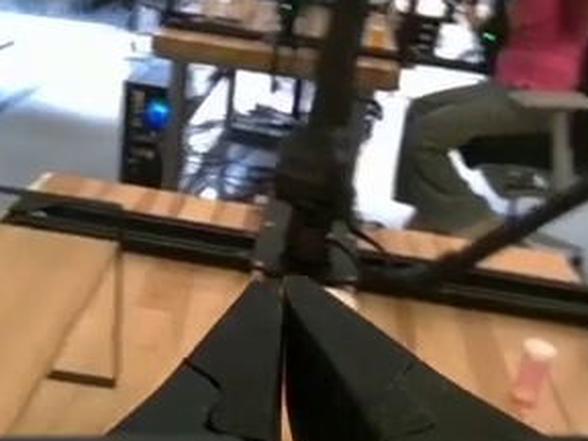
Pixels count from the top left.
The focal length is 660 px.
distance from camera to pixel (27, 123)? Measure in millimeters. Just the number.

3135

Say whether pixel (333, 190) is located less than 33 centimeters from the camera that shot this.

No.

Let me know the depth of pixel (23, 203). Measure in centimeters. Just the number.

82.8

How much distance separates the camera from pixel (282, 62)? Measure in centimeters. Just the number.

194.3

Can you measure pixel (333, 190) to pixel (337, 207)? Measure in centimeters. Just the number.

3.0

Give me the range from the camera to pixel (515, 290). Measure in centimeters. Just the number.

83.6

